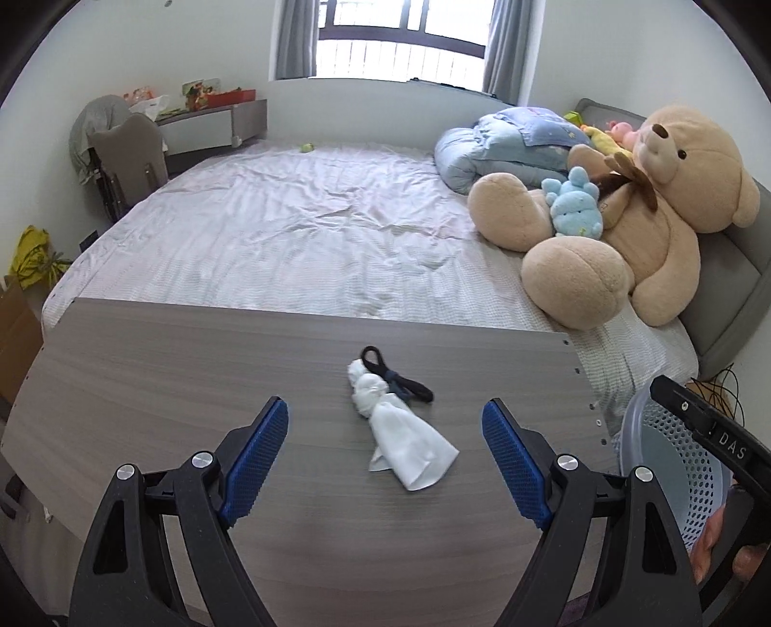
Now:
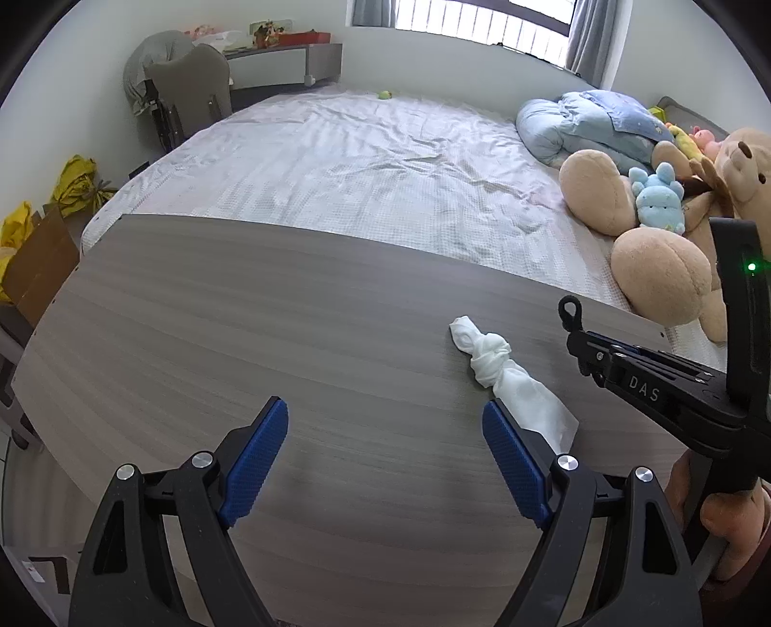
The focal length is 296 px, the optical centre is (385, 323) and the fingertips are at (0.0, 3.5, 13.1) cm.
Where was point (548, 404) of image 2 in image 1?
[413, 433]
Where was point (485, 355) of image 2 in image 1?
[360, 391]
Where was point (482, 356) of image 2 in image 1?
[357, 392]
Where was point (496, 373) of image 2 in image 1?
[370, 407]
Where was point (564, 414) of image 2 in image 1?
[434, 440]
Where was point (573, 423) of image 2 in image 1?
[445, 448]
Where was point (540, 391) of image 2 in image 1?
[407, 421]
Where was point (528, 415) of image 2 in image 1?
[390, 444]
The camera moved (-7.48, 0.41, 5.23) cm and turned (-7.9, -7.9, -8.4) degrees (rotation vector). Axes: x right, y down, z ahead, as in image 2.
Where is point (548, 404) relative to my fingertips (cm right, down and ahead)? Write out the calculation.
In image 1: (413, 433)
Lens distortion: too large to triangulate
Depth ≈ 17.1 cm
Right of the camera ≈ 10.9 cm
Down from the camera ≈ 5.4 cm
From the fingertips = (right, down, depth) - fingertips = (10.9, 5.4, 17.1) - (0.0, 3.5, 13.1) = (10.9, 1.9, 4.0) cm
Between the fingers? no
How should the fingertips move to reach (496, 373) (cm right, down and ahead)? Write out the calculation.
In image 1: (370, 407)
Lens distortion: too large to triangulate
Depth ≈ 18.8 cm
Right of the camera ≈ 7.5 cm
Down from the camera ≈ 3.4 cm
From the fingertips = (right, down, depth) - fingertips = (7.5, 3.4, 18.8) - (0.0, 3.5, 13.1) = (7.5, -0.1, 5.7) cm
Between the fingers? no
